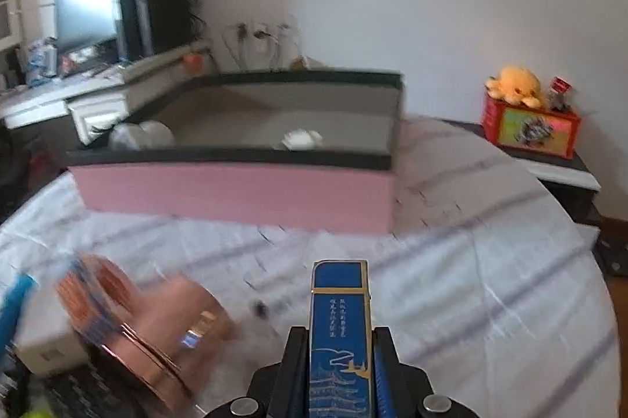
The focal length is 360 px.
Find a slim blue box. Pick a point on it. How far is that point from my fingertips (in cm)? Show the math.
Where the fingertips would meet: at (339, 348), depth ≈ 12.9 cm
Slim blue box: at (340, 367), depth ≈ 9.1 cm
Ahead = object depth - fingertip depth = 9.1 - 12.9 = -3.8 cm
Right of the fingertips ≈ 0.0 cm
Down from the fingertips ≈ -0.5 cm
Distance = √(ahead² + right² + down²) = √((-3.8)² + 0.0² + (-0.5)²) = 3.8 cm
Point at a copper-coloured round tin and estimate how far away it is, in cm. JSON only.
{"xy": [158, 339], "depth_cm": 13.0}
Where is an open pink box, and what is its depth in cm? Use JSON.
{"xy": [240, 194], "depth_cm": 23.3}
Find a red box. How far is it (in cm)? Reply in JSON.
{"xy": [529, 127], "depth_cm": 99.2}
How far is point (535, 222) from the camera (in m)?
0.237
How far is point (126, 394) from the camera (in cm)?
13.2
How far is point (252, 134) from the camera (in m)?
0.364
